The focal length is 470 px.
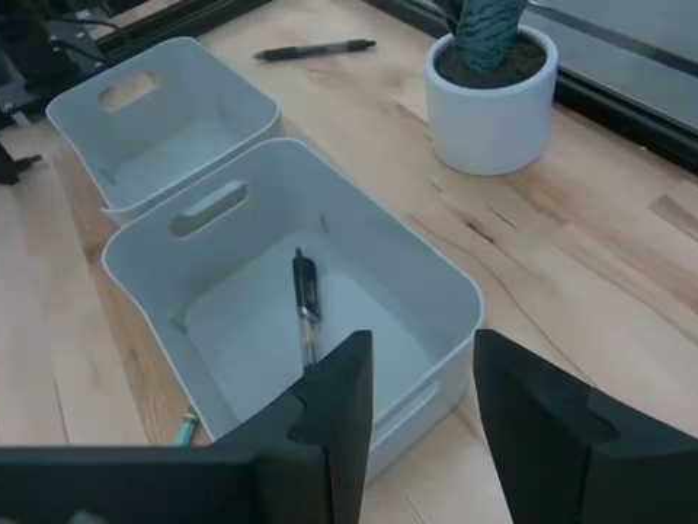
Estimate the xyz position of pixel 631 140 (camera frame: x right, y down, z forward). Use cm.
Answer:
(21.9, -9.4, 35.1)

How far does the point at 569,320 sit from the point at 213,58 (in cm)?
34.8

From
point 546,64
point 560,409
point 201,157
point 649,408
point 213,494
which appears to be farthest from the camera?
point 201,157

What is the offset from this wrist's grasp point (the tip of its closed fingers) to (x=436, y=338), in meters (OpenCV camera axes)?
(0.036, 0.027, 0.176)

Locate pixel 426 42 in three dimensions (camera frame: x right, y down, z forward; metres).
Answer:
(0.083, -0.232, 0.496)

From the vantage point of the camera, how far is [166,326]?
0.295 metres

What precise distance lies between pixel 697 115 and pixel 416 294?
0.954 feet

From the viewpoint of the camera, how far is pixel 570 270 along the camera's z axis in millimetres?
298

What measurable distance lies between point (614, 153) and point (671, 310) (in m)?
0.139

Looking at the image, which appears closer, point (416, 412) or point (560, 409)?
point (560, 409)

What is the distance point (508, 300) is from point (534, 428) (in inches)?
9.20

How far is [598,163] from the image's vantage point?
0.346m

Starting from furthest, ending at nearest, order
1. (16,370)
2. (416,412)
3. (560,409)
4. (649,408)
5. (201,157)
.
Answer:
(201,157) → (16,370) → (649,408) → (416,412) → (560,409)

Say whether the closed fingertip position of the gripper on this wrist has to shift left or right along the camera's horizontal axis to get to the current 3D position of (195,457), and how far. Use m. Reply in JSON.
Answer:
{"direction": "left", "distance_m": 0.029}

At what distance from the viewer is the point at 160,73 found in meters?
0.443

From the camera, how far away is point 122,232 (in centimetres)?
28.7

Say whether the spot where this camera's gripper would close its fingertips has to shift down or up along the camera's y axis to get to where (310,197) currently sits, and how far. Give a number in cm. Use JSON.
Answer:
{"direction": "up", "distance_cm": 6.5}

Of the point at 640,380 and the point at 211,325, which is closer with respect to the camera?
the point at 640,380

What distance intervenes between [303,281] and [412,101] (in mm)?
221

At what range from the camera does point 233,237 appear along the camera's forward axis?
337 mm

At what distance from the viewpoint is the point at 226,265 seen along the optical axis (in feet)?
1.133

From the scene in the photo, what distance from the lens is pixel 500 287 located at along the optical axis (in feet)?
0.990

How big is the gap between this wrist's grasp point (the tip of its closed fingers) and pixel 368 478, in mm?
161

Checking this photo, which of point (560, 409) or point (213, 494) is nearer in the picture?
point (213, 494)

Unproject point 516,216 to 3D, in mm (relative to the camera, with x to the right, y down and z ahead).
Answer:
(122, -33, 334)

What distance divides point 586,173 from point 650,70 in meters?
0.170

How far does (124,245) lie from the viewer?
289mm
